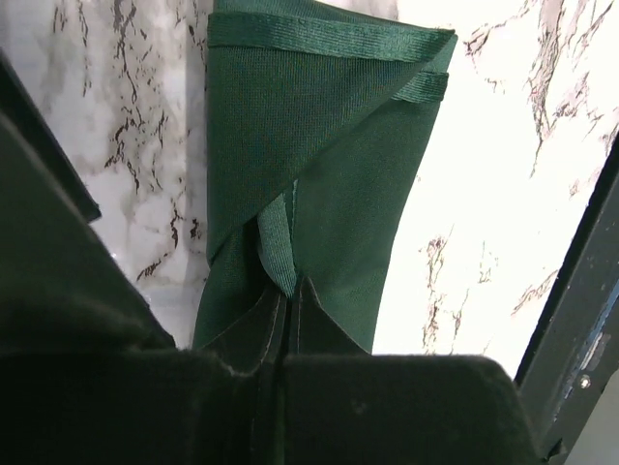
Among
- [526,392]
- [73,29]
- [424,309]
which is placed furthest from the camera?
[526,392]

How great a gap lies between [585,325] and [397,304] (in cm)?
19.3

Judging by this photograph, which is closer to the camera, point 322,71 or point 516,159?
point 322,71

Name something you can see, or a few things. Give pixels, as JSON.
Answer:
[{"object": "napkin", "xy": [329, 144]}]

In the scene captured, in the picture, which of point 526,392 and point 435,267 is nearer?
point 435,267

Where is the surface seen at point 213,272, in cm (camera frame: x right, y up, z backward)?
(-3.3, -1.2, -12.6)

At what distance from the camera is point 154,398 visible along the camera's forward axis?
31 mm

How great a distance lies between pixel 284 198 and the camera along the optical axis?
0.116m

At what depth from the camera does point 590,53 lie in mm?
180

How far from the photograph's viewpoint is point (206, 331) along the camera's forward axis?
133mm

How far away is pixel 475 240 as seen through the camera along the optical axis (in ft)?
0.643

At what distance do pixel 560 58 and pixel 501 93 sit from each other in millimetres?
37

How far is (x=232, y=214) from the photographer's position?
0.114 meters

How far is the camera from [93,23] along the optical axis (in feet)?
0.327

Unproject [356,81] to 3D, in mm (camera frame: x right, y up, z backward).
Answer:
(12, 42, -103)

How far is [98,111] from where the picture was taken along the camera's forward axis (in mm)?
107

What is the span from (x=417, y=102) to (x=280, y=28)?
0.168ft

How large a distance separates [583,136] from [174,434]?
0.794 feet
